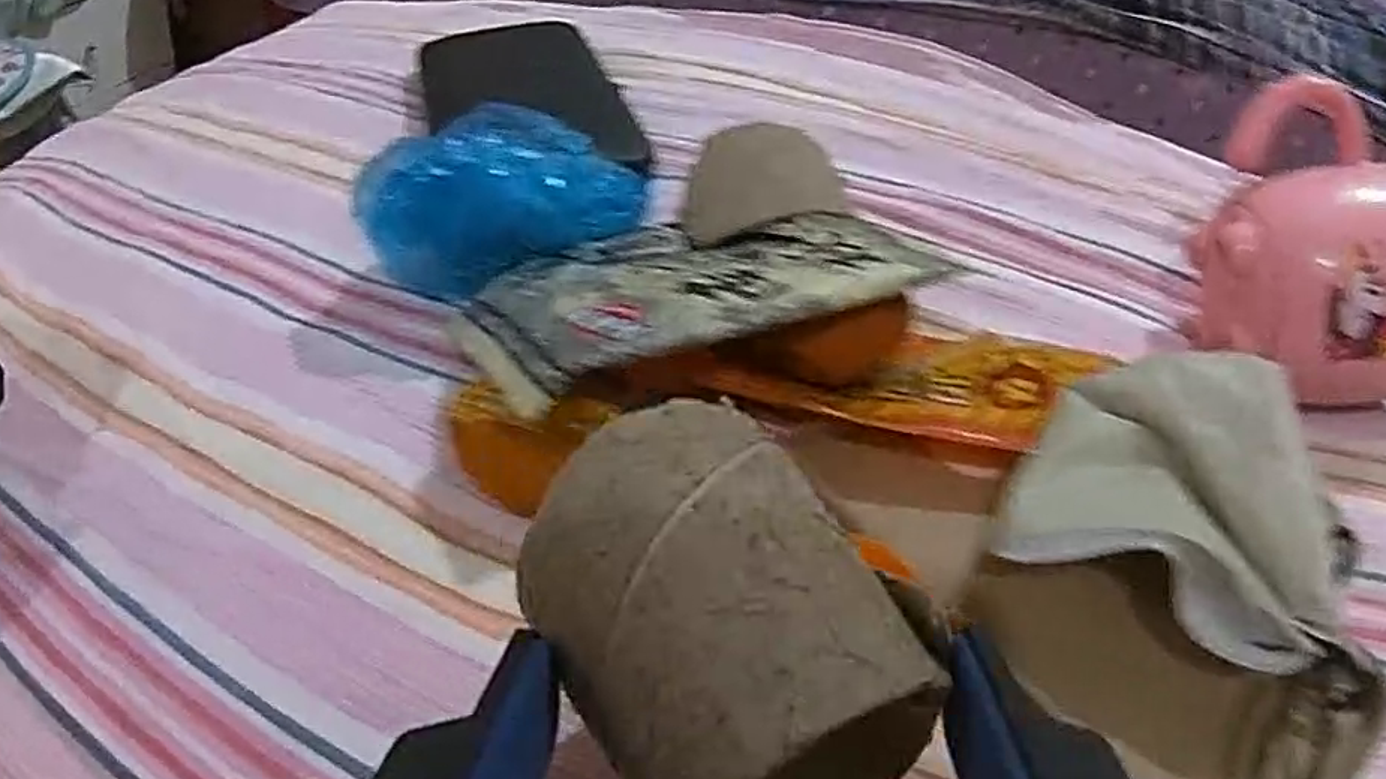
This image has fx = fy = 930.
Physically, the blue plastic bag is about 7.0 centimetres in length.
The distance between the lens and the blue plastic bag is 23.9 centimetres.
The vector from the blue plastic bag located at (504, 188) to the pink pig-shaped cup located at (1328, 268) has a length of 23.1 centimetres.
